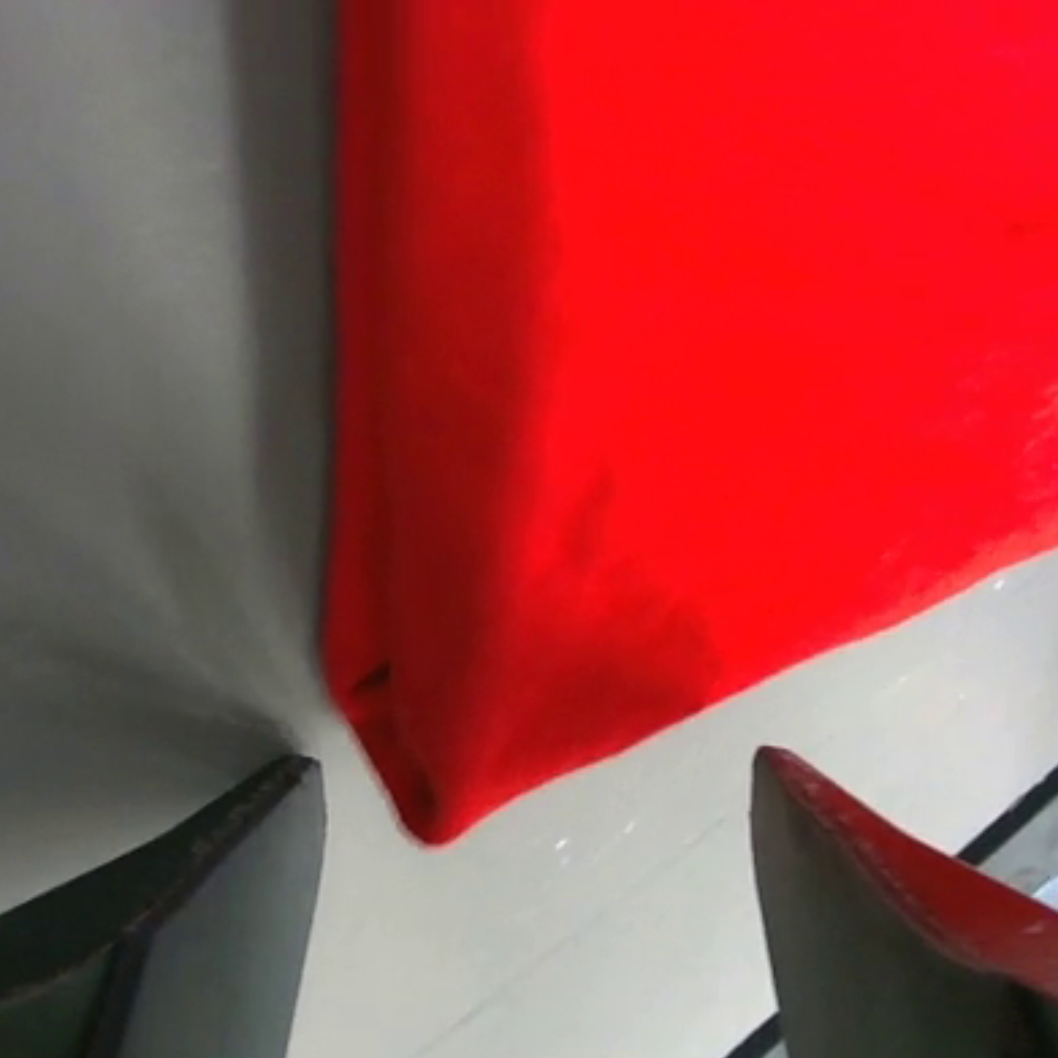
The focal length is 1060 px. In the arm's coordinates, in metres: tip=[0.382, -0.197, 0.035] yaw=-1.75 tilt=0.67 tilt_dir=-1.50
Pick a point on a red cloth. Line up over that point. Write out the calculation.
Red cloth: at (771, 310)
Where the gripper would land: (530, 775)
Error right in the image: about 0.039 m
Error up in the image: about 0.057 m
Image right, in the arm's axes = (cos(yaw), sin(yaw)) = (cos(-1.75), sin(-1.75)) = (-0.178, -0.984)
Image up, in the arm's axes = (-sin(yaw), cos(yaw)) = (0.984, -0.178)
Move = error right * image right + error up * image up = 0.039 * (-0.178, -0.984) + 0.057 * (0.984, -0.178) = (0.049, -0.049) m
Goal = tip + move = (0.382, -0.197) + (0.049, -0.049) = (0.431, -0.246) m
Length of the move = sqrt(0.049^2 + (-0.049)^2) = 0.069 m
Already lined up (within 0.02 m)? 0.069 >= 0.02, so no
